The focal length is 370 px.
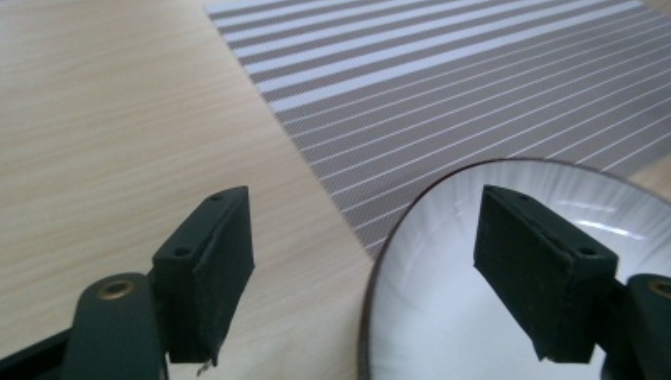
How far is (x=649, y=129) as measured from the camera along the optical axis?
28.7 cm

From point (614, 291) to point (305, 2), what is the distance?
34.3 centimetres

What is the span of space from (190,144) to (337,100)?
10.6cm

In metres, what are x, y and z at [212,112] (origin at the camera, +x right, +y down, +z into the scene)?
(-0.083, -0.052, 0.244)

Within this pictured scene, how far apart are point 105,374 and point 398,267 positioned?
0.12 m

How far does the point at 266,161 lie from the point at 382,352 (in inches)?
5.19

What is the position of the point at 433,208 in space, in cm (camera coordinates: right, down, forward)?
(4.5, 0.9, 17.1)

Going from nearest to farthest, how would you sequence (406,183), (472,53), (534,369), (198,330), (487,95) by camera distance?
(198,330) < (534,369) < (406,183) < (487,95) < (472,53)

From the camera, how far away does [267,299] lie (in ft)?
0.58

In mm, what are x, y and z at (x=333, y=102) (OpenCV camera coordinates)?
(-1, -63, 264)

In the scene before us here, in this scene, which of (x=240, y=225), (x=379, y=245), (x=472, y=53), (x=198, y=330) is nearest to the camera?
(x=198, y=330)

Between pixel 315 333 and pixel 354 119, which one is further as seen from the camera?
pixel 354 119

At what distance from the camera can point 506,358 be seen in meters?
0.16

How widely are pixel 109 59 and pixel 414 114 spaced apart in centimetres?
22.8

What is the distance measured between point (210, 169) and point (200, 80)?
0.08 m

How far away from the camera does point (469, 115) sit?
27.3 cm

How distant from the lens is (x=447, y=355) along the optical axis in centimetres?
15.9

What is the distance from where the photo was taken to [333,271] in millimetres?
190

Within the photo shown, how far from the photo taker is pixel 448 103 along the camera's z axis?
0.28m

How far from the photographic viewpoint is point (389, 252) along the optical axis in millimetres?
148

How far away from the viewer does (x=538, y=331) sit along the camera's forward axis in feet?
0.26

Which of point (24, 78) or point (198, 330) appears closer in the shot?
point (198, 330)

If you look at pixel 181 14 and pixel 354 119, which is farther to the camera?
pixel 181 14
